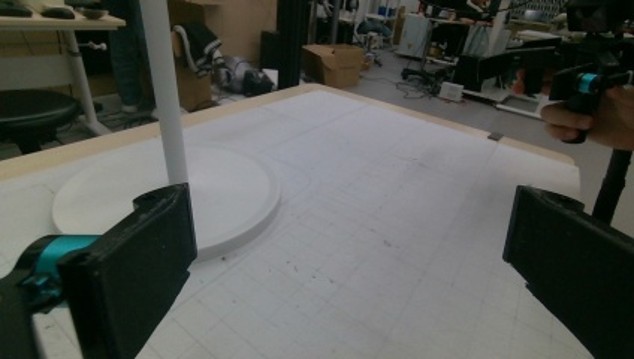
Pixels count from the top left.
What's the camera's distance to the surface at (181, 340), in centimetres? 20.3 centimetres
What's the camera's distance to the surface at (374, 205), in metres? 0.357 metres
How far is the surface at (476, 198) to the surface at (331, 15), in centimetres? 311.3 centimetres
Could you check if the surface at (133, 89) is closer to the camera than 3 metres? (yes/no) yes
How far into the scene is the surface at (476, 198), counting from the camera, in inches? 15.5 inches
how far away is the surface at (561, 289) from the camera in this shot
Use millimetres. 73 millimetres
